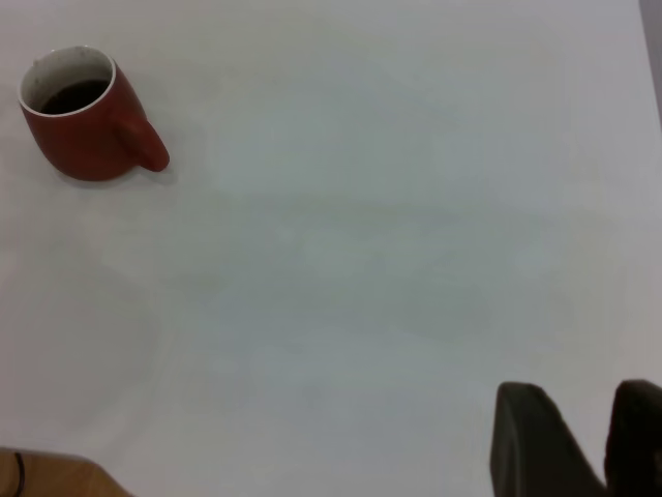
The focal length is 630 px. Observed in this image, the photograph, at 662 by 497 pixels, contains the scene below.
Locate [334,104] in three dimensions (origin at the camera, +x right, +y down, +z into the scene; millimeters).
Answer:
(9, -148, 620)

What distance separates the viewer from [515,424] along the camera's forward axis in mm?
106

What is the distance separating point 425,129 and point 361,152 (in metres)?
0.067

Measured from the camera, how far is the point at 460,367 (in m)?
0.489

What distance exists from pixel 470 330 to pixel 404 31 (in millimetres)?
339

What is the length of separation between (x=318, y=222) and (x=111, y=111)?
193mm

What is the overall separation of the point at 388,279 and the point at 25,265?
1.009 feet

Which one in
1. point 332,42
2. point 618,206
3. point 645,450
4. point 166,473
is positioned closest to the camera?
point 645,450

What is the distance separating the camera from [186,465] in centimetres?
45.7

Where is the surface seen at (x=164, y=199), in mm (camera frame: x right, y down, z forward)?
(-145, -49, 570)

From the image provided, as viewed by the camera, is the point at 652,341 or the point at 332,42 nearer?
the point at 652,341

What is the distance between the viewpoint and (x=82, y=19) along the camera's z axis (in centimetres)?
68.1

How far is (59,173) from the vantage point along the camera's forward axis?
1.921 ft

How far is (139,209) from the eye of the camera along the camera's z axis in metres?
0.565

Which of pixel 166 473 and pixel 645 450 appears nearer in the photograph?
pixel 645 450

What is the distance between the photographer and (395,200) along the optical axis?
0.565 meters

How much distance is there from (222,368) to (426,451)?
16.6 centimetres

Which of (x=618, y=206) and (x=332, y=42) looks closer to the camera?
(x=618, y=206)

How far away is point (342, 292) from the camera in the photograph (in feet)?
1.711

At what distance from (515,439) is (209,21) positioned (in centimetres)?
65.8

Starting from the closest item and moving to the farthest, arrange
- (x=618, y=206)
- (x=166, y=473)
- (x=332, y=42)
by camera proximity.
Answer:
(x=166, y=473), (x=618, y=206), (x=332, y=42)

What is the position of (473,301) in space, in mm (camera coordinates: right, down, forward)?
(121, 39, 516)

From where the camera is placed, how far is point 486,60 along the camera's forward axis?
2.116 feet
